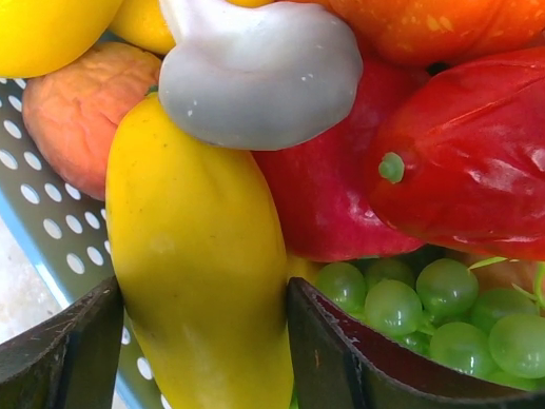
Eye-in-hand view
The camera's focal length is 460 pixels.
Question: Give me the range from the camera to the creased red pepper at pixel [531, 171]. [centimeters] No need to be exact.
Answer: It's 10 cm away.

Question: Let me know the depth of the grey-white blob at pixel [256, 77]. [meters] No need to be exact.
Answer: Maybe 0.13 m.

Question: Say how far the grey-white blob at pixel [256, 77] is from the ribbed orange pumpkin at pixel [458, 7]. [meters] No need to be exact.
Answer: Approximately 0.05 m.

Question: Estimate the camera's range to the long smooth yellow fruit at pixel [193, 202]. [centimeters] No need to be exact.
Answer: Maybe 12 cm.

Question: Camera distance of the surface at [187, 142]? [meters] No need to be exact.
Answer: Roughly 0.13 m.

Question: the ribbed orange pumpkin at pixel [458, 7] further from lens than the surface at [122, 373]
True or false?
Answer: false

